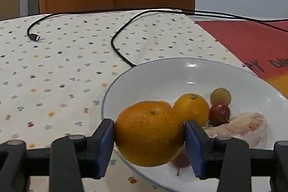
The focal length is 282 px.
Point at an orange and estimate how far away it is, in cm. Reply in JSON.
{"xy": [149, 133], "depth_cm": 13.3}
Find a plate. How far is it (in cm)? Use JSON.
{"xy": [236, 79], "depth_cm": 33.9}
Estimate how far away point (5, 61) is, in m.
0.37
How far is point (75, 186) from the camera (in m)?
0.07
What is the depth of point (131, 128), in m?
0.14
